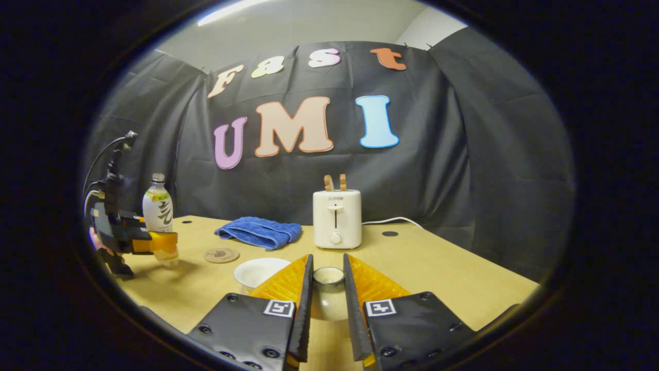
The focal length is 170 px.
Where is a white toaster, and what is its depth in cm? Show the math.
Position in the image: (337, 204)
Opposite edges: (313, 219), (361, 219)
Span in the image = 361 − 313 = 48 px
Real span ≈ 12.8 cm
Distance = focal length × real span / span in the image = 170 × 12.8 / 48 = 45.3 cm
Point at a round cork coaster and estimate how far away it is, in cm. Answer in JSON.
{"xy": [218, 255], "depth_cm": 30.6}
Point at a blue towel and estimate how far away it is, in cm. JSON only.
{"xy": [266, 233], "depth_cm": 45.3}
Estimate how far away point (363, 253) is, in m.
0.387
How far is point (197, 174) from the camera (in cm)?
73.2
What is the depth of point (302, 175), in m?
0.731
